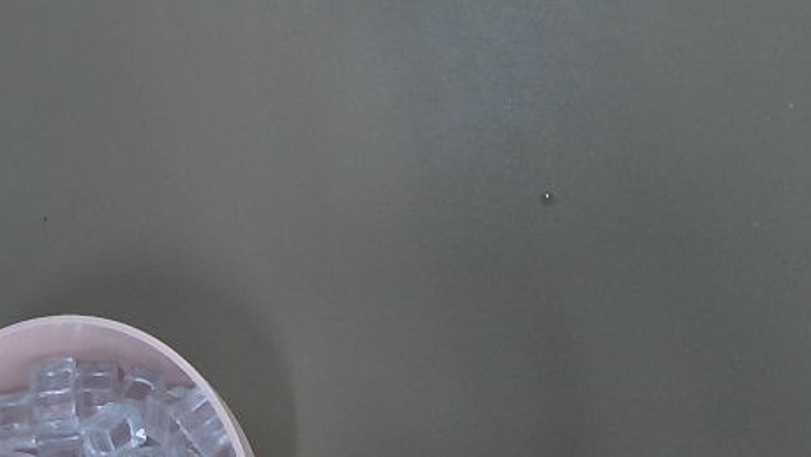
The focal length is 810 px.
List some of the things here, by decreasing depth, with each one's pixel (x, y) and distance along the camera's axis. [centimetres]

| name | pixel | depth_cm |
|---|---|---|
| clear plastic ice cube | [50, 374] | 41.3 |
| clear plastic ice cube | [99, 383] | 41.1 |
| clear plastic ice cube | [138, 383] | 40.7 |

